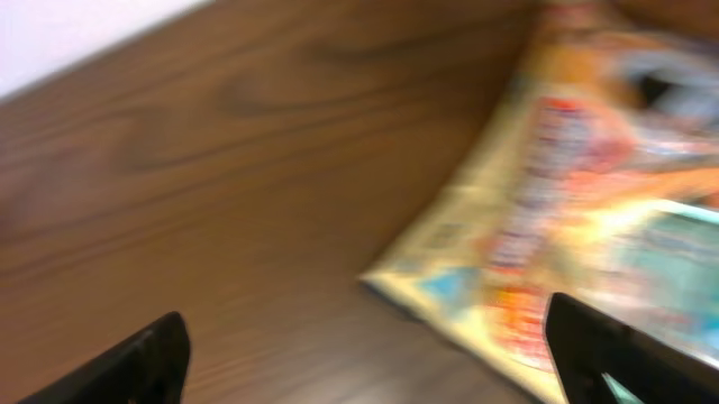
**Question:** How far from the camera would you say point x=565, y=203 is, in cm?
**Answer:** Its depth is about 16.5 cm.

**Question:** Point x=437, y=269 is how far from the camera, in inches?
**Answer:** About 8.8 in from the camera.

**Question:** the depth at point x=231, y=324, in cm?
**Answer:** Maybe 26.4 cm.

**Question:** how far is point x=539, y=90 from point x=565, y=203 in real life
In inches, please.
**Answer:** Close to 2.3 in.

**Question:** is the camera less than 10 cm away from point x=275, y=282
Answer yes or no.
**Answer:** no

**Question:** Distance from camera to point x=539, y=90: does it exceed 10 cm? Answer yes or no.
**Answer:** yes

